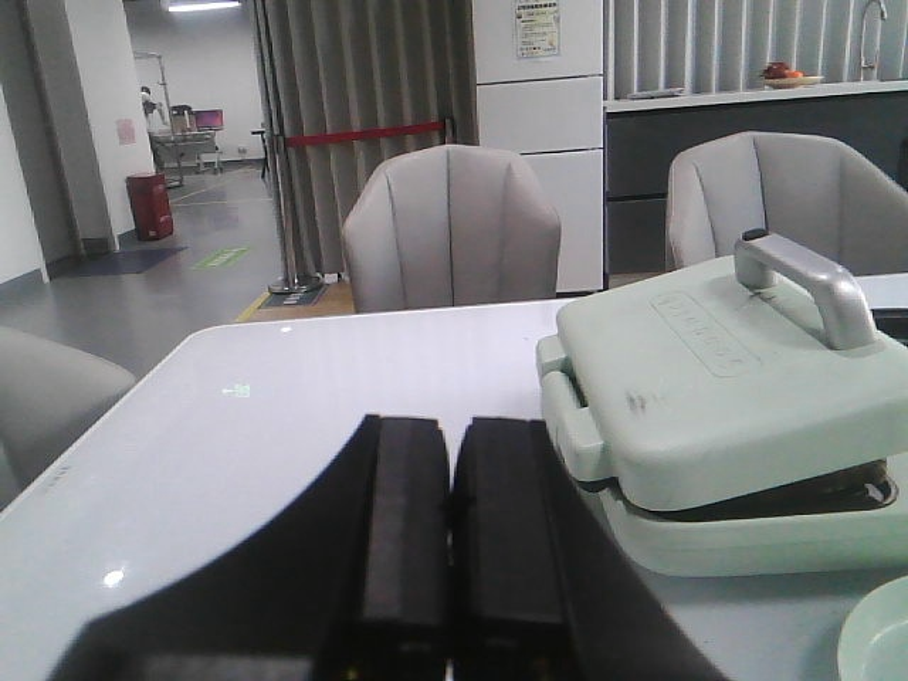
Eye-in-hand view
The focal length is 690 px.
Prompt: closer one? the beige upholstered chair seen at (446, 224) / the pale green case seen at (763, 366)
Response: the pale green case

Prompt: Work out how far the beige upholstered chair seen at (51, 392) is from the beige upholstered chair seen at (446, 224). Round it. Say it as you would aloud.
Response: one hundred eight centimetres

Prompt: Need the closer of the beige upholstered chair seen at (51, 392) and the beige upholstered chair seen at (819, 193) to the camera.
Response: the beige upholstered chair seen at (51, 392)

